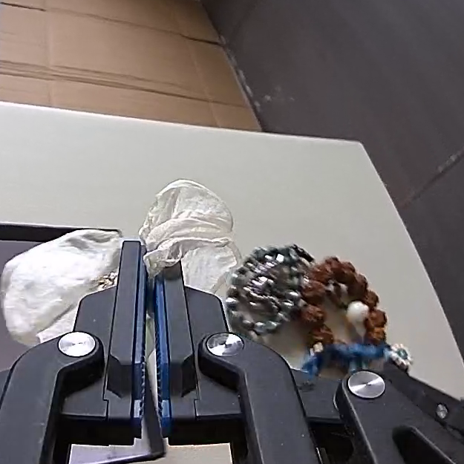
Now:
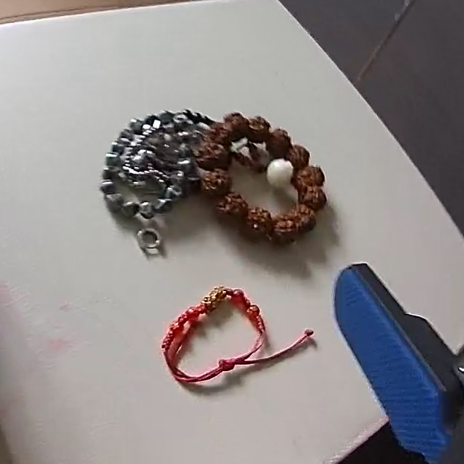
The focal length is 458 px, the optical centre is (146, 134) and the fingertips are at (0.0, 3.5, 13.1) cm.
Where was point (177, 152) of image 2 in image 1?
[290, 284]
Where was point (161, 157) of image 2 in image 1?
[277, 286]
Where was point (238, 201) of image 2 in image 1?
[329, 333]
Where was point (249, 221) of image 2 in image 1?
[336, 353]
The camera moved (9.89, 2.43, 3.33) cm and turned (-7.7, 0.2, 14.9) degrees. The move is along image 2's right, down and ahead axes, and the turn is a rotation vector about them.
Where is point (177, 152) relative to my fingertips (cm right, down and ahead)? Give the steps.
Same point in image 1: (290, 284)
Lens distortion: too large to triangulate
Estimated depth: about 27.4 cm
Right of the camera = (x - centre x) * depth / focal length = (177 - 146) * 27.4 / 458 = 1.9 cm
Down from the camera = (y - centre y) * depth / focal length = (152 - 134) * 27.4 / 458 = 1.1 cm
Offset = (right, down, depth) - fingertips = (1.9, 1.1, 27.4) - (0.0, 3.5, 13.1) = (1.9, -2.4, 14.3) cm
Would the fingertips close on that exact spot? no
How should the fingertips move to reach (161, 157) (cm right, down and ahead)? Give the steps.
Same point in image 1: (277, 286)
Lens distortion: too large to triangulate
Estimated depth: about 27.1 cm
Right of the camera = (x - centre x) * depth / focal length = (161 - 146) * 27.1 / 458 = 0.9 cm
Down from the camera = (y - centre y) * depth / focal length = (157 - 134) * 27.1 / 458 = 1.4 cm
Offset = (right, down, depth) - fingertips = (0.9, 1.4, 27.1) - (0.0, 3.5, 13.1) = (0.9, -2.1, 14.0) cm
Would the fingertips close on that exact spot? no
